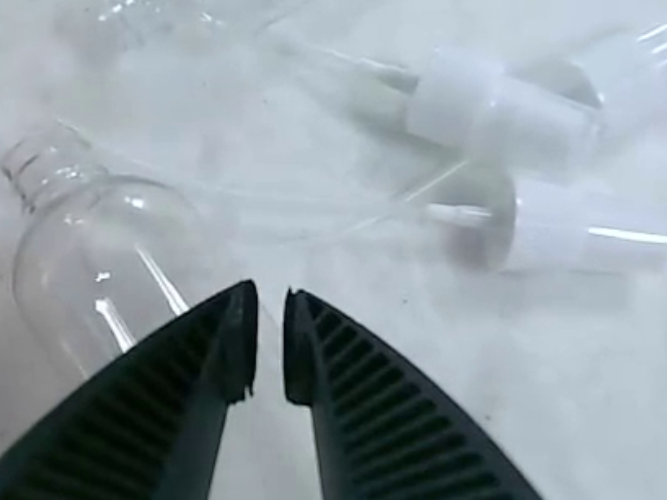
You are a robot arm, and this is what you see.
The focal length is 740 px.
<question>If I'm looking through this camera, how far away is the surface at (367,33) (mm)? Answer in a sentence.</question>
<answer>Seen from the camera, the surface at (367,33) lies at a depth of 215 millimetres.</answer>
<question>Report the depth value at the surface at (141,39). Answer in mm. Answer in a sentence.</question>
<answer>The surface at (141,39) lies at roughly 203 millimetres from the camera.</answer>
<question>From where this photo was taken, how far away is the surface at (354,259) (mm)? Answer in a sentence.</question>
<answer>The distance from the camera to the surface at (354,259) is 194 millimetres.</answer>
<question>Could you estimate how far the surface at (294,217) is from the camera (mm)? Answer in a sentence.</question>
<answer>The surface at (294,217) is at a depth of 195 millimetres.</answer>
